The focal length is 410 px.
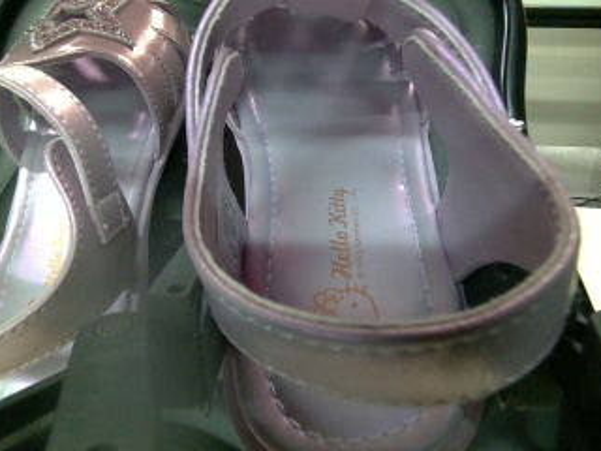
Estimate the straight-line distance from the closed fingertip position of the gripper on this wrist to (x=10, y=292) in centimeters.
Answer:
10.7

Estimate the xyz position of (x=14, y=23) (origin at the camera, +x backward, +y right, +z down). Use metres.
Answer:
(-0.222, -0.156, -0.110)

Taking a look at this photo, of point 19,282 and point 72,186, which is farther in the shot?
point 19,282

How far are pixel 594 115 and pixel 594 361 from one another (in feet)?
4.498

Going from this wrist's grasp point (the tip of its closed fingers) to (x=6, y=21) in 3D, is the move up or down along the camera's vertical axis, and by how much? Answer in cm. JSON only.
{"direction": "up", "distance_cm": 11.9}

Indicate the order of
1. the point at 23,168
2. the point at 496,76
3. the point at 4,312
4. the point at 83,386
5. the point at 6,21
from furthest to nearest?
the point at 6,21 → the point at 496,76 → the point at 23,168 → the point at 4,312 → the point at 83,386

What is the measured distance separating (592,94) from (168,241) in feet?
4.369

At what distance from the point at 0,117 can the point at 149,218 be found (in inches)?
2.66

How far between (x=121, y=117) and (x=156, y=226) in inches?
1.85

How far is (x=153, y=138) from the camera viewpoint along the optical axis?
158 mm

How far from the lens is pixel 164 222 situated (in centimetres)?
15.7

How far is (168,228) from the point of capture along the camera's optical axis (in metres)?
0.156

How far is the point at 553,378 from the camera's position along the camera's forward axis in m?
0.072

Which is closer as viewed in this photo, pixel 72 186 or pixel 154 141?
pixel 72 186

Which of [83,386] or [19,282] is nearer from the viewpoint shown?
[83,386]

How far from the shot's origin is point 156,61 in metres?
0.158

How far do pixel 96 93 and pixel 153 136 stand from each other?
29 millimetres

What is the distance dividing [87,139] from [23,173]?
0.223ft

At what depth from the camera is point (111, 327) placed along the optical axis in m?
0.066

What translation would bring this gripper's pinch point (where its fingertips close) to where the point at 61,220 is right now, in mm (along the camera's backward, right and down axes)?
(-31, -94, -10)

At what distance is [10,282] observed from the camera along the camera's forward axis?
0.134 m

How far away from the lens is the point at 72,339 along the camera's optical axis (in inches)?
3.94

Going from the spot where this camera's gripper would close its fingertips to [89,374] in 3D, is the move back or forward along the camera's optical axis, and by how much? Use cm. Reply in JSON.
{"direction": "back", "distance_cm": 5.5}

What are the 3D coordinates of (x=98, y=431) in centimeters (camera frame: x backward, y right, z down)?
(-5.0, -2.5, 2.5)

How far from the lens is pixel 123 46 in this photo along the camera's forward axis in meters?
0.150

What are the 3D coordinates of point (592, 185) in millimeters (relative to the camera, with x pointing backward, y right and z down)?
(-1193, 868, -120)

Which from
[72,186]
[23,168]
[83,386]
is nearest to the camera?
[83,386]
